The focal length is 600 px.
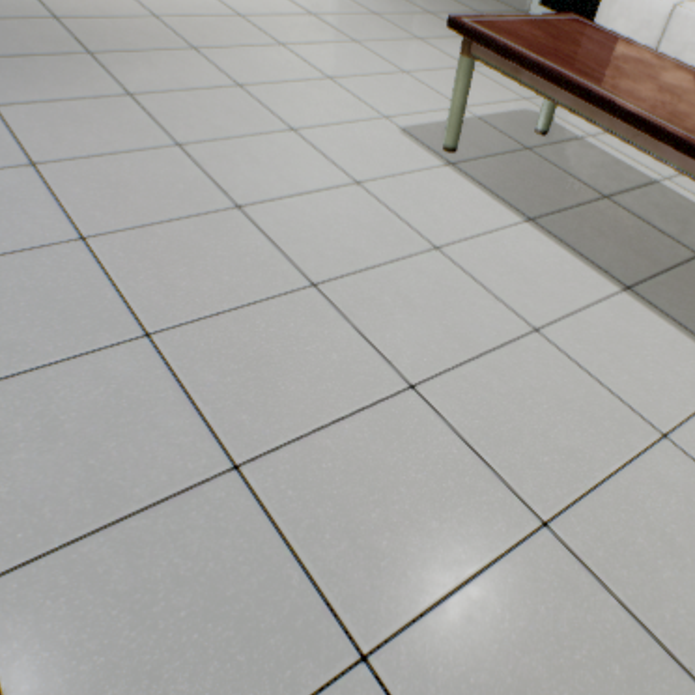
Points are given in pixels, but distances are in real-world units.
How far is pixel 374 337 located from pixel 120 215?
0.96 meters

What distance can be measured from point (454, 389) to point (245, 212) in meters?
1.03

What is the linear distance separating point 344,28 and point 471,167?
185cm

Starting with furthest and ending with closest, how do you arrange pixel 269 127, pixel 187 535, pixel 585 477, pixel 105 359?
pixel 269 127, pixel 105 359, pixel 585 477, pixel 187 535

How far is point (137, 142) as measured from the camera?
8.08ft

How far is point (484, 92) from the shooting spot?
3364 millimetres

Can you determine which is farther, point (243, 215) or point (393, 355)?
point (243, 215)

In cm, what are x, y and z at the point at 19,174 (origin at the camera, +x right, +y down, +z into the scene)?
(-107, -57, 221)

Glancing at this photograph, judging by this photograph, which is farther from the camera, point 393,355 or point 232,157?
point 232,157

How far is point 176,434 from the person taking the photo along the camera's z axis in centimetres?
144

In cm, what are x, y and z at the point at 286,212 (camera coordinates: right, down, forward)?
(-20, -48, 220)

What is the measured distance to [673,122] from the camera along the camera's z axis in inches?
71.0

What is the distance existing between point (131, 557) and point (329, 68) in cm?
288

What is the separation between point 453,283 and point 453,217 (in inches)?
17.0

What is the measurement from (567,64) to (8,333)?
1976mm

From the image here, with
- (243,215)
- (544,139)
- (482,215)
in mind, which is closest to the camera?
(243,215)

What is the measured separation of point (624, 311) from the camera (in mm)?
1934

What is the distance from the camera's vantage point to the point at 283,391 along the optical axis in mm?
1555

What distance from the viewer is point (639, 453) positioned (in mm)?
1473

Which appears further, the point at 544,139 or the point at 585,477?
the point at 544,139

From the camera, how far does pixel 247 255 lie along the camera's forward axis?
1.98 m

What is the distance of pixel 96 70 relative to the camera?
2.94m

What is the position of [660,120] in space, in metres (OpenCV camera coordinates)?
(1.00, -0.73, 1.80)
